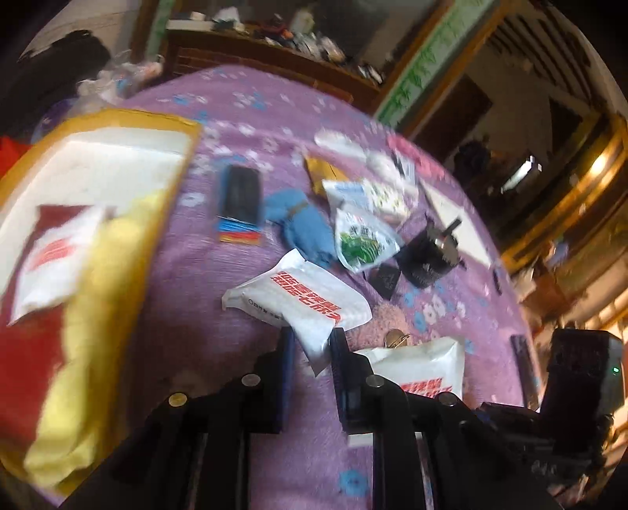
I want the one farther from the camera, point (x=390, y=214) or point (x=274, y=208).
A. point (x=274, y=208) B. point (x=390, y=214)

B

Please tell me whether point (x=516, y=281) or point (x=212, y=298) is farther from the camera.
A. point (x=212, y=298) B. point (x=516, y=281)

B

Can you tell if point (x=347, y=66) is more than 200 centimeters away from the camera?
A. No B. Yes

A

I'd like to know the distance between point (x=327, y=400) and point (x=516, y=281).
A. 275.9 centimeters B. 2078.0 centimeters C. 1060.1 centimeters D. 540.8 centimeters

A

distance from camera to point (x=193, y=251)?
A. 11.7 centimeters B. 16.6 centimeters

B

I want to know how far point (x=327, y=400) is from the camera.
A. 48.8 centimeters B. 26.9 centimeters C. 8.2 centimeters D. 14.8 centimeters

D

